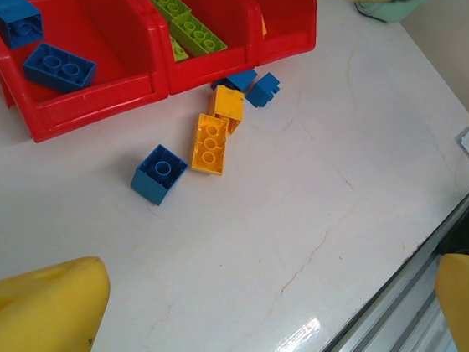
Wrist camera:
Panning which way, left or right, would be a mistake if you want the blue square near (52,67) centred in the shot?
right

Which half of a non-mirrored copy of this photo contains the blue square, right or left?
left

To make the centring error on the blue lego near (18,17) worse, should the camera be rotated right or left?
right

